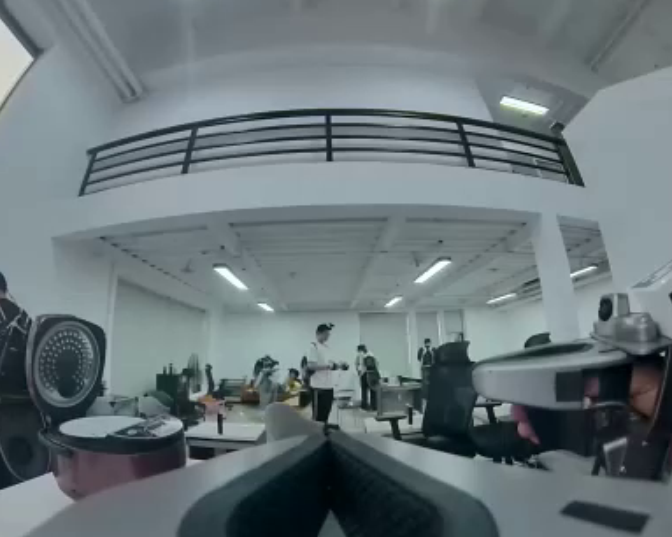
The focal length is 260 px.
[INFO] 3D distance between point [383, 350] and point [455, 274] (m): 2.63
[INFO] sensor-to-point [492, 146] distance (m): 2.69
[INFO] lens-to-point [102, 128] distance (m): 2.76
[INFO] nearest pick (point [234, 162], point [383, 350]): point [234, 162]
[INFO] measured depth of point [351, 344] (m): 6.34
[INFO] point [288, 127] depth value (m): 2.65
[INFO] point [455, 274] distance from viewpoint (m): 4.76
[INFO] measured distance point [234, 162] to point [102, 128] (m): 2.32
